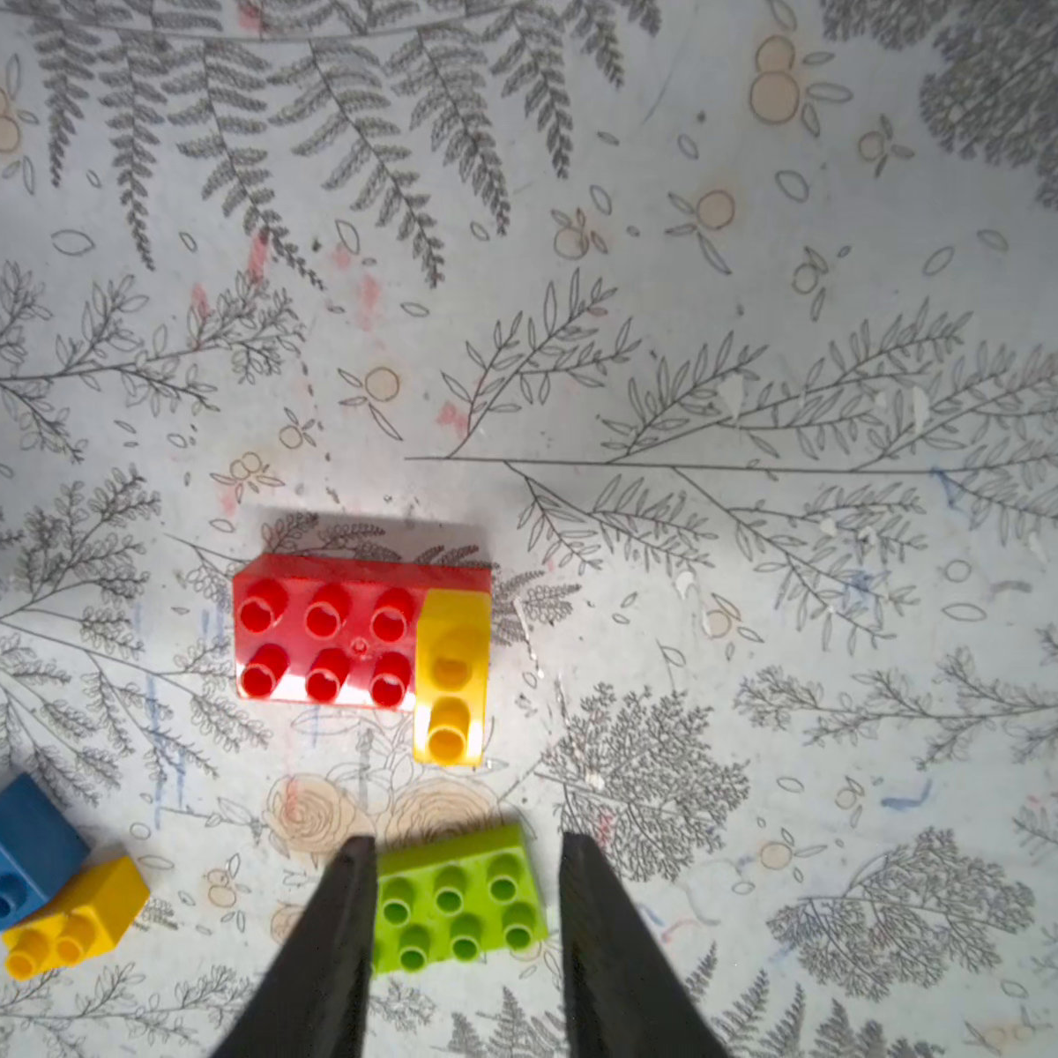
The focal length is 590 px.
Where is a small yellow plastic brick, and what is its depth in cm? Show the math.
Position in the image: (89, 912)
Opposite edges: (55, 897), (99, 954)
Size in the image = sqrt((99 - 55)^2 + (954 - 897)^2) = 72 px
Physical size ≈ 2.0 cm
Distance from the camera = focal length * physical size / size in the image = 590 * 2.0 / 72 = 16.4 cm
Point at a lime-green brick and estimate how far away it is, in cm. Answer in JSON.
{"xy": [459, 909], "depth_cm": 16.9}
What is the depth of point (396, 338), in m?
0.149
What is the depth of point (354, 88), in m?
0.137
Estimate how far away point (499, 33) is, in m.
0.133
